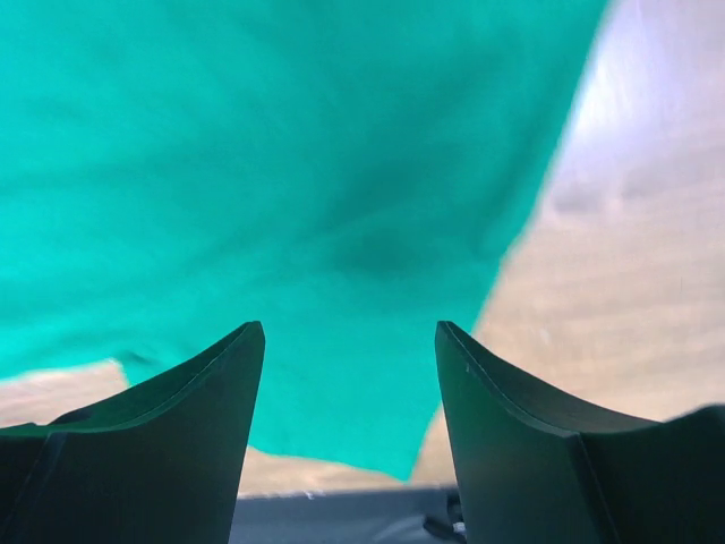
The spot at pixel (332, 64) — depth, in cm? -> Roughly 14.8cm.
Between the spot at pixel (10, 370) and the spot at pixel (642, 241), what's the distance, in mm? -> Roughly 337mm.
